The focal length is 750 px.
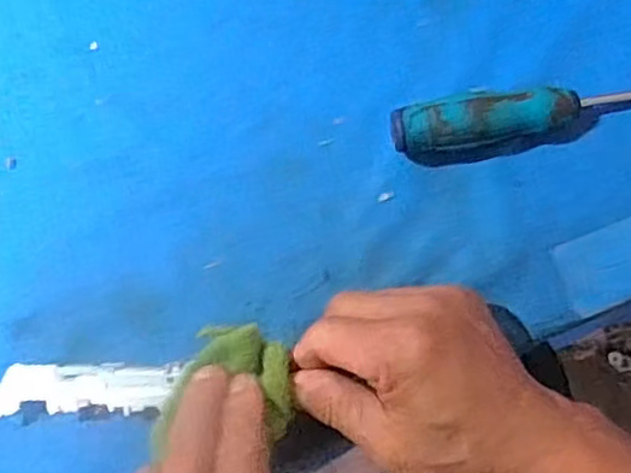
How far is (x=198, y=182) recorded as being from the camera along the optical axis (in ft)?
1.435

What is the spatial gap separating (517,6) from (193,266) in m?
0.266

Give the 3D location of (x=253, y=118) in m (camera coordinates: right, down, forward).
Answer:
(-0.036, -0.070, 0.445)

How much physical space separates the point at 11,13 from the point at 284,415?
12.35 inches

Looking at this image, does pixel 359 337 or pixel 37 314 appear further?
pixel 37 314

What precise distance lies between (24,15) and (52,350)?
0.217 metres

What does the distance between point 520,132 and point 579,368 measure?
2.215 ft

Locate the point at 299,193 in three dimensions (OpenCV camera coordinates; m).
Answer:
(-0.008, -0.025, 0.427)

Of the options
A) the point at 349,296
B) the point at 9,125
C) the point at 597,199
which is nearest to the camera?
the point at 349,296

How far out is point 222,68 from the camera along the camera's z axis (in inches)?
18.09

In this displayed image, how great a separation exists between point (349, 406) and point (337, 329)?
37 mm

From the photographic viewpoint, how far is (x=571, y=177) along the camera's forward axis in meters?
0.420

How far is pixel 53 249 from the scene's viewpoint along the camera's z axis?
1.433 feet

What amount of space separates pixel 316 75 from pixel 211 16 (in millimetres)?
79

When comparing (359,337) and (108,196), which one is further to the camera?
(108,196)

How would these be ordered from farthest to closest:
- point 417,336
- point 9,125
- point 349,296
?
point 9,125 → point 349,296 → point 417,336

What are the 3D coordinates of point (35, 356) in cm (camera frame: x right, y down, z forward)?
(-14.6, 6.2, 41.2)

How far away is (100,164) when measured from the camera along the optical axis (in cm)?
44.9

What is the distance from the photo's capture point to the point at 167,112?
45.2 cm

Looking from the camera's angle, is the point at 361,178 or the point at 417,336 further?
the point at 361,178

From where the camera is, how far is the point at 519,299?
0.397 metres

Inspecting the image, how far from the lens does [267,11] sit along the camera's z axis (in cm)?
47.3

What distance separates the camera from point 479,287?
0.402 meters
